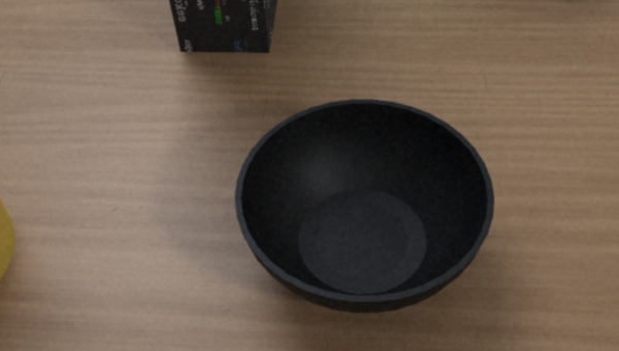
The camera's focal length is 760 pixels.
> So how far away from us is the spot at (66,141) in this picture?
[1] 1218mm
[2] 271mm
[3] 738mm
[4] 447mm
[4]
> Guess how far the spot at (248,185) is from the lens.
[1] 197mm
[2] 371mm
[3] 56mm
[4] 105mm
[2]
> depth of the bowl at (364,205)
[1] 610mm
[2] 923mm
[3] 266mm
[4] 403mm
[4]
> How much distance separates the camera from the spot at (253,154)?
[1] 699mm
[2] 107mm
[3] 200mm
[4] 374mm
[4]
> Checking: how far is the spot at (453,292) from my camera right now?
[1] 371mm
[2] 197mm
[1]
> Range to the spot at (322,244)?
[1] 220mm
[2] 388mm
[2]
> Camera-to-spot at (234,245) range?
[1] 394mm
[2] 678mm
[1]
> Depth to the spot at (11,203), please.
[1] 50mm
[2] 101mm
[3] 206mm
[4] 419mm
[4]
